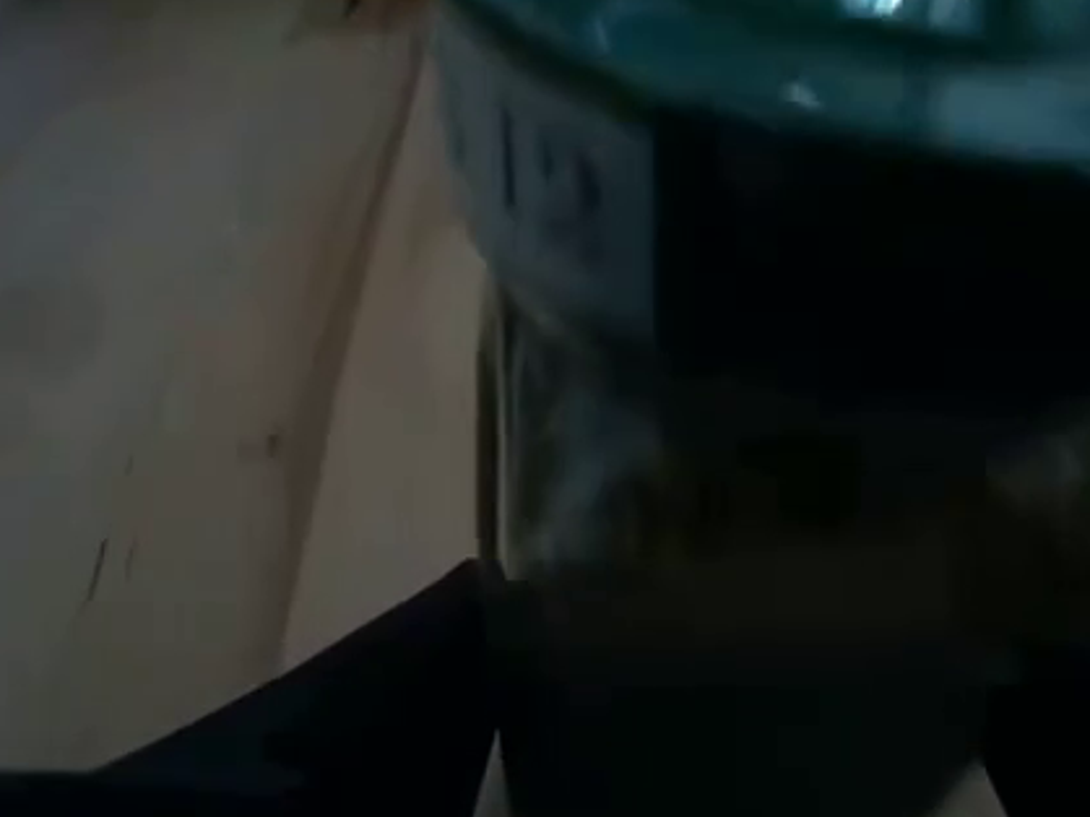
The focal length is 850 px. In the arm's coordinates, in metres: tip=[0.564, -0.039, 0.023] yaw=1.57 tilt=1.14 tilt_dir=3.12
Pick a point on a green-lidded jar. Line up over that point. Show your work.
Green-lidded jar: at (909, 506)
Spot straight below the gripper: (719, 708)
Error right in the picture ~ 0.008 m
Error up in the picture ~ -0.019 m, after correcting for the viewing angle (in raw pixels, the point is above the landing spot)
Picture right, in the arm's axes = (cos(yaw), sin(yaw)) = (cos(1.57), sin(1.57)) = (0.001, 1.000)
Picture up, in the arm's axes = (-sin(yaw), cos(yaw)) = (-1.000, 0.001)
Move = error right * picture right + error up * picture up = 0.008 * (0.001, 1.000) + (-0.019) * (-1.000, 0.001) = (0.019, 0.008) m
Target = tip + move = (0.564, -0.039) + (0.019, 0.008) = (0.583, -0.031) m
Length of the move = sqrt(0.019**2 + 0.008**2) = 0.021 m
Lined up to begin with (within 0.02 m)? 0.021 >= 0.02, so no
